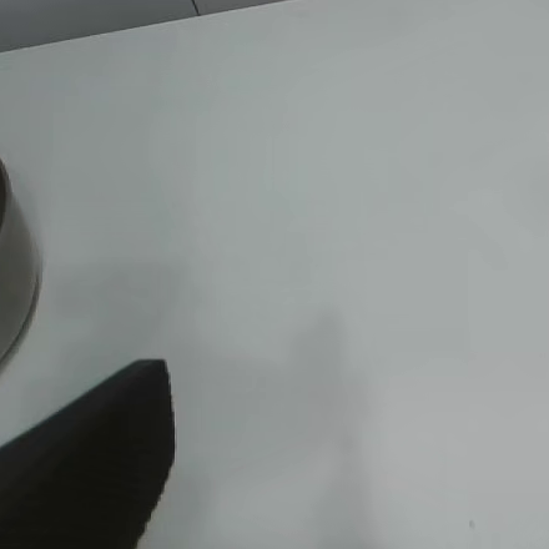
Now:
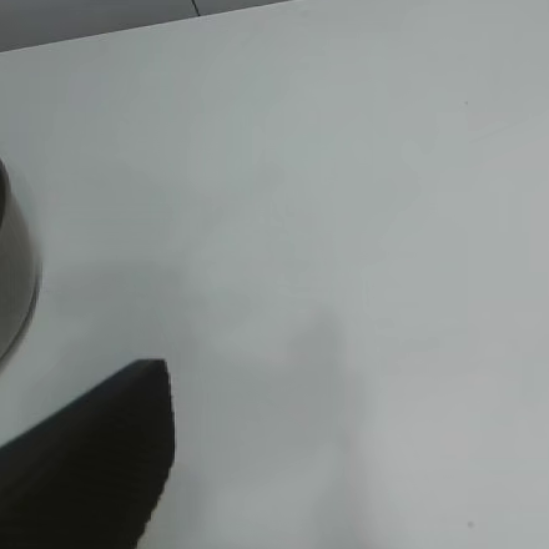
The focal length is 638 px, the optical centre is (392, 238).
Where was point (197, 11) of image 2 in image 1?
[197, 10]
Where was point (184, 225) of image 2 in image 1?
[184, 225]
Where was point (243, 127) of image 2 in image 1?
[243, 127]
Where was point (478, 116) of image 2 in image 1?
[478, 115]
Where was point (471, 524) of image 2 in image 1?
[470, 525]
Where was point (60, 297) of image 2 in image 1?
[60, 297]
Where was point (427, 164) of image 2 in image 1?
[427, 163]
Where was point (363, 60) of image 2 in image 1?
[363, 59]
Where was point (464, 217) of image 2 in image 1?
[464, 217]
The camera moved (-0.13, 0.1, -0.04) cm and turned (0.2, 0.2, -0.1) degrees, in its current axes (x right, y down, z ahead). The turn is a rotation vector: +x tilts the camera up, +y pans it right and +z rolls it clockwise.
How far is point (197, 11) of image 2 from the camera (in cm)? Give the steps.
Match in image 1: (197, 10)
Lens distortion: small
Without the rotation = (197, 10) rotated by (-0.2, -0.2, 0.1) degrees = (195, 12)
Shift in x = 195 - 197 = -2 px, too small to triangulate
Depth: about 68.2 cm
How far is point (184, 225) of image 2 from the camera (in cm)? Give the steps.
Match in image 1: (184, 225)
Lens distortion: small
Without the rotation = (184, 225) rotated by (-0.2, -0.2, 0.1) degrees = (182, 227)
Shift in x = 182 - 184 = -2 px, too small to triangulate
Depth: about 45.8 cm
